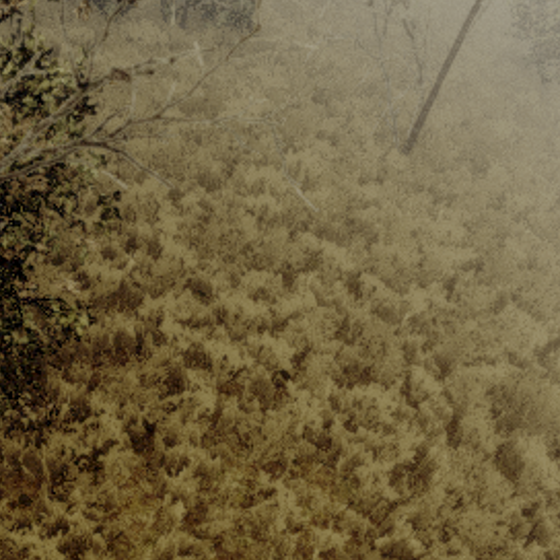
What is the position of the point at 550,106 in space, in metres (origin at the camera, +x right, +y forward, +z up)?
(6.85, 18.02, 4.30)

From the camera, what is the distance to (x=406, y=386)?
8059 millimetres

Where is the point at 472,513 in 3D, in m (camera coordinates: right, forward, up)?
(1.77, 6.00, -2.18)

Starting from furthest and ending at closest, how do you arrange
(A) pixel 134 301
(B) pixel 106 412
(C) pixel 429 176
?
1. (C) pixel 429 176
2. (A) pixel 134 301
3. (B) pixel 106 412

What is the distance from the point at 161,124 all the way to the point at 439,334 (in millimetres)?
5632

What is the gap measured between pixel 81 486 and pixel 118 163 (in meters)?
5.79

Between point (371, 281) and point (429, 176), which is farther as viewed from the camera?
point (429, 176)

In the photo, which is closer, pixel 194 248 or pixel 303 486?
pixel 303 486

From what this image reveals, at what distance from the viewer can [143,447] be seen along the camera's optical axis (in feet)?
20.0

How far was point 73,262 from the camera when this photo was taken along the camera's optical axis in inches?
298

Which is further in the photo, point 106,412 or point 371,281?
point 371,281

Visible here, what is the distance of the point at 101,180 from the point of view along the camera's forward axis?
8.77m

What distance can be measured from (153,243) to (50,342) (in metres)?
3.68

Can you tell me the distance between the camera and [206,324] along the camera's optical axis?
24.9 ft

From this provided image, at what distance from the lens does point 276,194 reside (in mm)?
10149

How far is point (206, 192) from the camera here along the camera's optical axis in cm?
1007

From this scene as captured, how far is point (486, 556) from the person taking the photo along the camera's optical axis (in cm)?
607

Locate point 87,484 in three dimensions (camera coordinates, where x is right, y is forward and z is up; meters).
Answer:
(-1.61, 5.22, -1.71)

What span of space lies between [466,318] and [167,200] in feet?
14.4

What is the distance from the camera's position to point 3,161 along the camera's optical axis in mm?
3687

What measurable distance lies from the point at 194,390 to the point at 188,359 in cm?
64

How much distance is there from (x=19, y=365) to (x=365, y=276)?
479cm

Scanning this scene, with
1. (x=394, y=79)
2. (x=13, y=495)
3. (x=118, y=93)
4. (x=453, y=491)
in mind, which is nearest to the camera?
(x=13, y=495)
